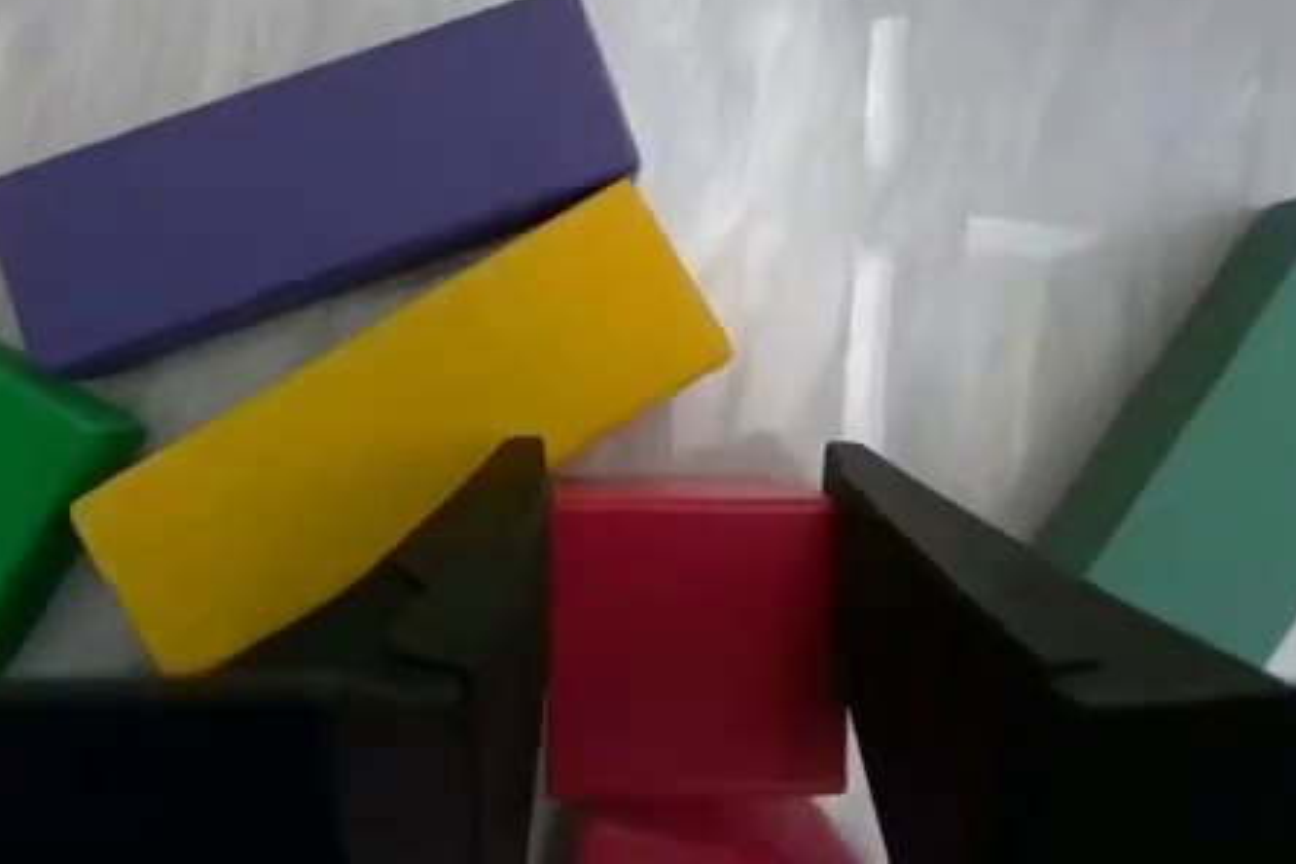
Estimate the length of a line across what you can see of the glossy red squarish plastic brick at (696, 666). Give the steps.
True size ≈ 2.9 cm
Opposite edges: (696, 486), (696, 795)
Size in pixels = 795 − 486 = 309 px
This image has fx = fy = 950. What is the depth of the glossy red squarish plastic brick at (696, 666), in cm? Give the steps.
Distance = focal length × true size / size in pixels = 950 × 2.9 / 309 = 8.9 cm
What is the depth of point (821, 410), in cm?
12.6
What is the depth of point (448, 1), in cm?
12.8
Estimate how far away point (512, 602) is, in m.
0.073
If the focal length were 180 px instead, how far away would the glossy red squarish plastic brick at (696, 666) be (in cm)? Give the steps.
Distance = focal length × true size / size in pixels = 180 × 2.9 / 309 = 1.7 cm
